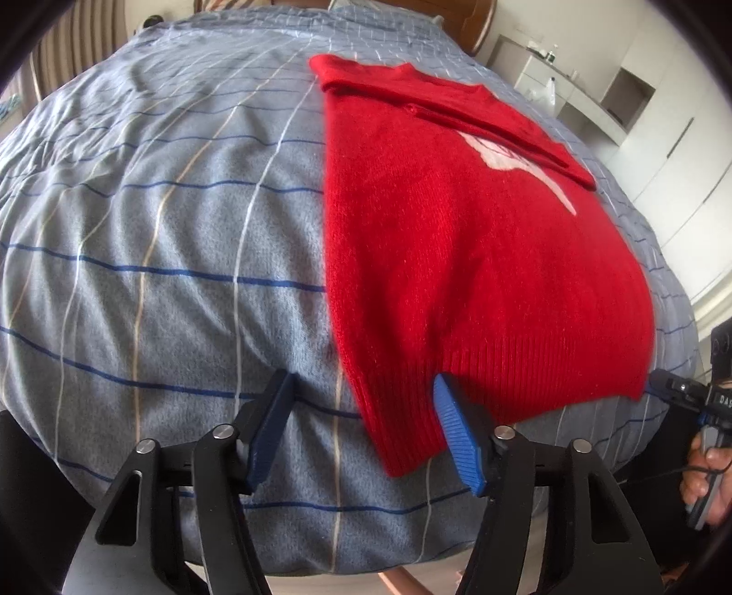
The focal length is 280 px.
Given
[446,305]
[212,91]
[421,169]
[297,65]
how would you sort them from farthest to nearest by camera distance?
1. [297,65]
2. [212,91]
3. [421,169]
4. [446,305]

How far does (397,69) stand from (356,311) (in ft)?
1.402

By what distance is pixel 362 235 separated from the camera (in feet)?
0.426

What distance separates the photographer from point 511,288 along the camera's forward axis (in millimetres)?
139

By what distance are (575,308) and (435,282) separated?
109mm

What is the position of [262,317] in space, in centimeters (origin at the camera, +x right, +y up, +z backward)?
(-4.1, -0.6, -11.2)

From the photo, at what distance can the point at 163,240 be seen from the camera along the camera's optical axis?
10.8 cm

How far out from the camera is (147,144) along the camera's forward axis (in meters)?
0.136

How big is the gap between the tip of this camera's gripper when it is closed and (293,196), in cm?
9.6

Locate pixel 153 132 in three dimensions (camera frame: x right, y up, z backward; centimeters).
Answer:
(-16.5, 13.5, -14.5)

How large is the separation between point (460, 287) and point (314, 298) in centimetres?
7.1

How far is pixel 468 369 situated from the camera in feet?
0.386

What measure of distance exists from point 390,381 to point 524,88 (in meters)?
1.906

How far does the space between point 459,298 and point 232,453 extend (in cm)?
11.4

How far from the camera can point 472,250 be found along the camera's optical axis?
14.3 cm

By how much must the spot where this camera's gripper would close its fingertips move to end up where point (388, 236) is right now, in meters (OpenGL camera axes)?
(0.013, 0.067, -0.003)

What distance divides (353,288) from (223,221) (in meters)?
0.070

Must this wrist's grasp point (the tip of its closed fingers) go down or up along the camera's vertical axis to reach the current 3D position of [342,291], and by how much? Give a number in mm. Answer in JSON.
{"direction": "up", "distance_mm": 40}

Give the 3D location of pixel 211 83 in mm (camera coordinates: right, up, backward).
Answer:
(-167, 243, -206)

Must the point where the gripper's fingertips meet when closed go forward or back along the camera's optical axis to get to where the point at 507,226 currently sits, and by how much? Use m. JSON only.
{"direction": "forward", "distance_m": 0.029}

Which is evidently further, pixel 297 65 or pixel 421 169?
pixel 297 65

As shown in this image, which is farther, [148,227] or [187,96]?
[187,96]

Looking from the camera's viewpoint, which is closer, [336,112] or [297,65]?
[336,112]

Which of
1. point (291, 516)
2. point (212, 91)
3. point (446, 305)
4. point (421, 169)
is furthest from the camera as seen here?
point (212, 91)

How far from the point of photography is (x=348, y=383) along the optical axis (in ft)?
0.349

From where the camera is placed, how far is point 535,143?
0.254 m

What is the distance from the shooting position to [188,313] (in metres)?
0.104
